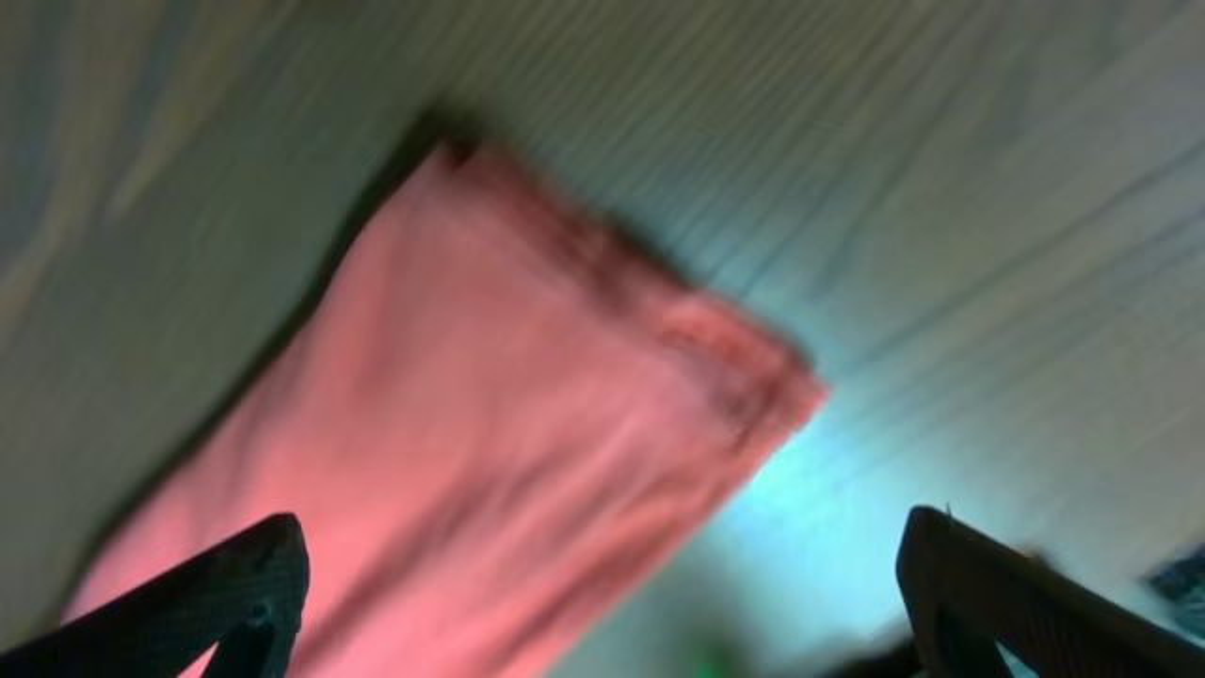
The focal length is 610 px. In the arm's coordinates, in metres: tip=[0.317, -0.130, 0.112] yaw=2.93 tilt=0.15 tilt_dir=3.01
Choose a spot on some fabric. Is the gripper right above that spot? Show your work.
Fabric: pixel (520, 403)
Where the gripper would land: (544, 292)
Gap right in the image ≈ -0.010 m
Gap up in the image ≈ -0.044 m
Image right, in the arm's axes = (cos(yaw), sin(yaw)) = (cos(2.93), sin(2.93)) = (-0.978, 0.210)
Image up, in the arm's axes = (-sin(yaw), cos(yaw)) = (-0.210, -0.978)
Move = gap right × image right + gap up × image up = -0.010 × (-0.978, 0.210) + (-0.044) × (-0.210, -0.978) = (0.019, 0.041) m
Target = tip + move = (0.317, -0.130) + (0.019, 0.041) = (0.336, -0.089) m
Distance to move = √(0.019² + 0.041²) = 0.045 m
Lined up (within 0.02 m)? 0.045 ≥ 0.02, so no
